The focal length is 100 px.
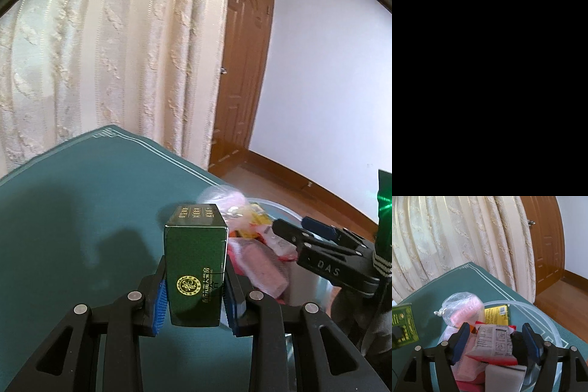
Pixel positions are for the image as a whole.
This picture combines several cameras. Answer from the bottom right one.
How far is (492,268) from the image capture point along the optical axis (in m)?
0.69

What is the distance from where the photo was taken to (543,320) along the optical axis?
0.492 feet

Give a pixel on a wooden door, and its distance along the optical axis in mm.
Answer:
(546,238), 913 mm

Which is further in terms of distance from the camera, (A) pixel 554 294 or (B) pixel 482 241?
(A) pixel 554 294

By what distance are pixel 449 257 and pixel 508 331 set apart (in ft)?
2.12

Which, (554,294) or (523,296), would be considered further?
(554,294)

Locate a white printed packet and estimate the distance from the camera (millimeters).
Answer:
[495,343], 107 millimeters

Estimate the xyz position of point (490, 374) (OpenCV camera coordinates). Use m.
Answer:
(-0.001, 0.095, 0.088)

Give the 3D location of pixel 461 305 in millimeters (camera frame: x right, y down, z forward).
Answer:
(-51, 20, 171)

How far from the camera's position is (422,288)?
0.58 metres

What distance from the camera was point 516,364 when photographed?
9.3 centimetres

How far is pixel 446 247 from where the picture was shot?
0.56 m

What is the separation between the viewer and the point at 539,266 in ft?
3.48

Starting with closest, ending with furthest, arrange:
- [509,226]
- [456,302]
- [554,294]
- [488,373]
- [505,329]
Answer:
[488,373] < [505,329] < [456,302] < [509,226] < [554,294]

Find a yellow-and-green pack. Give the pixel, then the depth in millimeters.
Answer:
(497, 315), 181 millimeters

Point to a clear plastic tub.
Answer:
[547, 317]

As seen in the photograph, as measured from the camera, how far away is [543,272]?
1.14 metres

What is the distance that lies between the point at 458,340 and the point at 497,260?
68.3 cm

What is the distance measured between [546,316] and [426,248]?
2.430 feet

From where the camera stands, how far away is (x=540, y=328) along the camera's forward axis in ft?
0.56

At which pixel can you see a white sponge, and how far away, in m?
(504, 379), 0.078 m

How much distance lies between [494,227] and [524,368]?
709 mm
